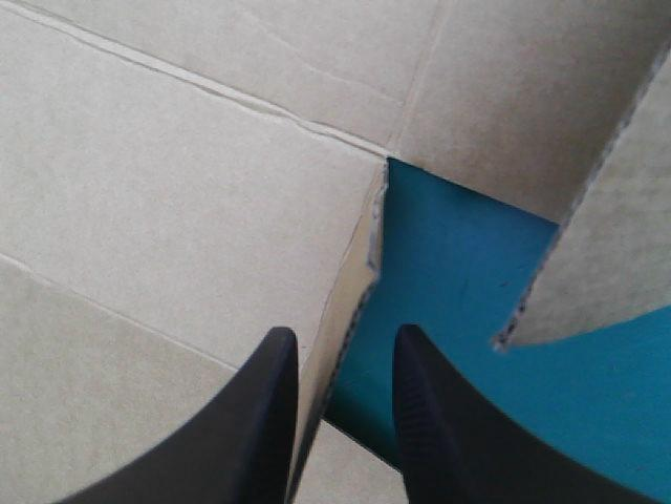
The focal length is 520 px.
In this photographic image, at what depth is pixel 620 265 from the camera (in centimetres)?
15.7

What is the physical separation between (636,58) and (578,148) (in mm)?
27

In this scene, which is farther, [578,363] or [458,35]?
[578,363]

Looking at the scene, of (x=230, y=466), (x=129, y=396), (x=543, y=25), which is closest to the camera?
(x=230, y=466)

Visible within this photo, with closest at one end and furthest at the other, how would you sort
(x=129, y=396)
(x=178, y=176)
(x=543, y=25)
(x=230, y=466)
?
(x=230, y=466), (x=543, y=25), (x=178, y=176), (x=129, y=396)

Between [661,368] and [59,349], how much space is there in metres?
0.264

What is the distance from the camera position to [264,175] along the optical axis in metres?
0.186

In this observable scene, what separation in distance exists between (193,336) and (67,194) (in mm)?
81

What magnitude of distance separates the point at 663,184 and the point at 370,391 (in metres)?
0.128

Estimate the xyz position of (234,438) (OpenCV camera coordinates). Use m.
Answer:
(-0.014, 0.030, 0.075)

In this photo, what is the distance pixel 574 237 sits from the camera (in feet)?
0.516

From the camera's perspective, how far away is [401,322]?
194 mm

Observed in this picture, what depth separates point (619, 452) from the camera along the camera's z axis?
0.610ft

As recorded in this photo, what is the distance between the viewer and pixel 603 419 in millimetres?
182

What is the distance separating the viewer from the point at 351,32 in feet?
0.513

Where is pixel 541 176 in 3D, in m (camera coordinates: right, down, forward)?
(0.062, -0.015, 0.155)

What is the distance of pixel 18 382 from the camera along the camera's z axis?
29.0 cm

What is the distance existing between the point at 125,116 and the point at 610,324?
0.185 metres

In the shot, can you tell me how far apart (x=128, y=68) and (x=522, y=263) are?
15.2 cm

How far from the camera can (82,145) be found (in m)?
0.208

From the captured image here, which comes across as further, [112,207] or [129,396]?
[129,396]

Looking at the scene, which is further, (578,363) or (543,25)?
(578,363)

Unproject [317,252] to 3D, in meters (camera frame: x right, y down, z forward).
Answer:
(-0.006, 0.009, 0.191)
